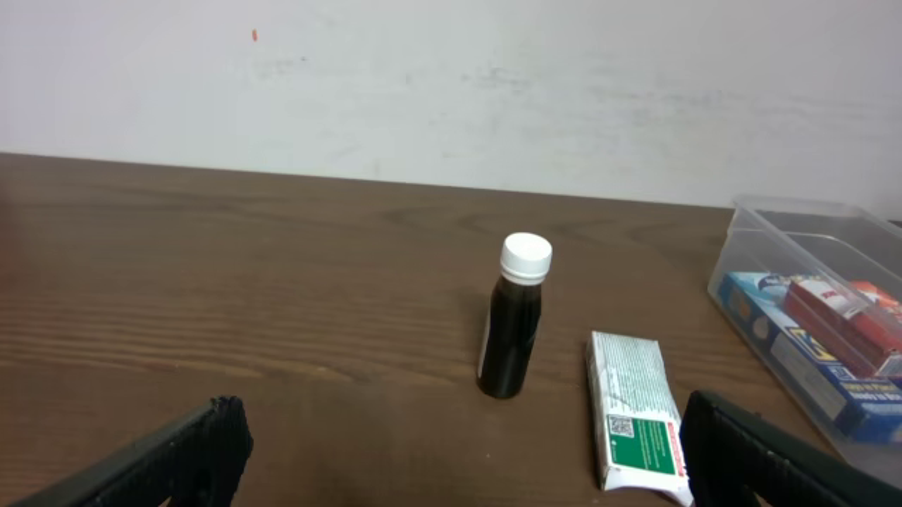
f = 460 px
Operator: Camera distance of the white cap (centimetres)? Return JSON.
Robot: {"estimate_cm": 27.1}
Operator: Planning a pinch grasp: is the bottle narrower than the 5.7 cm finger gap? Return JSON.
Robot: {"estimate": true}
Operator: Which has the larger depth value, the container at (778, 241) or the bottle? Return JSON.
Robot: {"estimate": "container"}
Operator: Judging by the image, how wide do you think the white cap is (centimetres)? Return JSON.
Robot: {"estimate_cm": 2.7}
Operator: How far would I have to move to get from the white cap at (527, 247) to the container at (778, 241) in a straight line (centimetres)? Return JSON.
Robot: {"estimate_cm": 22.1}
